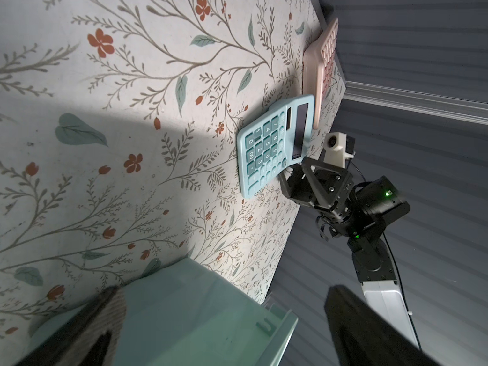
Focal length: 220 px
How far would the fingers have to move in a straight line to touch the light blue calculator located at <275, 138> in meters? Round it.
Estimated at 0.26 m.
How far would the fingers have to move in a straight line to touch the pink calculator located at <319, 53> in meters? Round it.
Estimated at 0.34 m.
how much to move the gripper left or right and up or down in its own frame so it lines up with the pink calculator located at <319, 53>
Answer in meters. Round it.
Shift 0.14 m right and 0.09 m up.
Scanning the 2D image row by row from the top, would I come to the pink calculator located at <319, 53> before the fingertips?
Yes.
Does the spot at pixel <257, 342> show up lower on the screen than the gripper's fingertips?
Yes.
